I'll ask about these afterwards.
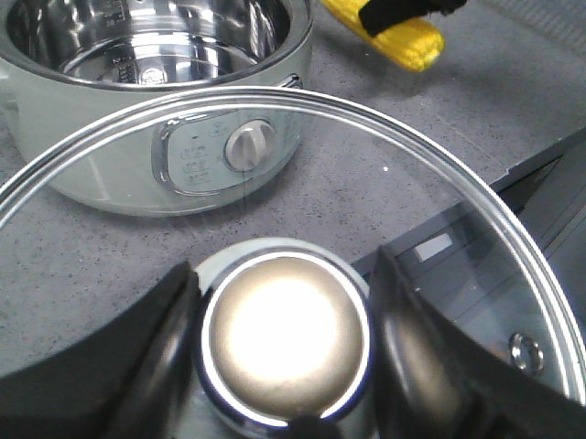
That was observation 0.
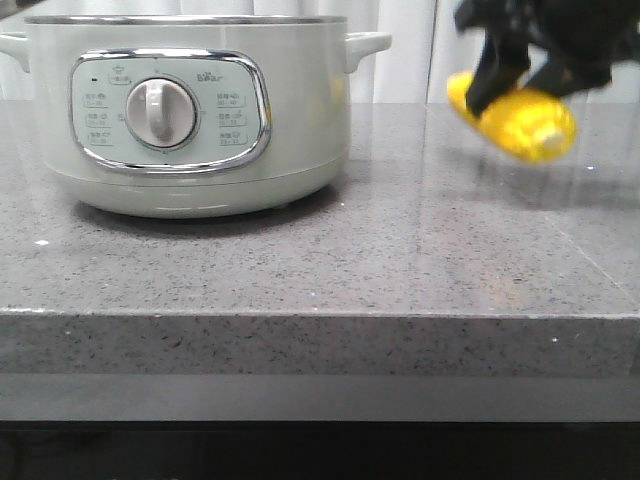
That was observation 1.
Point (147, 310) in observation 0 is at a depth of 0.09 m.
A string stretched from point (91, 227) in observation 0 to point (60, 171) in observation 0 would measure 0.20 m.
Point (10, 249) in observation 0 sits 0.34 m from the camera.
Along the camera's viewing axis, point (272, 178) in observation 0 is 0.41 m out.
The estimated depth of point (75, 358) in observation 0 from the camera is 0.07 m.
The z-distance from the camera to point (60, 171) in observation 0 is 0.17 m.
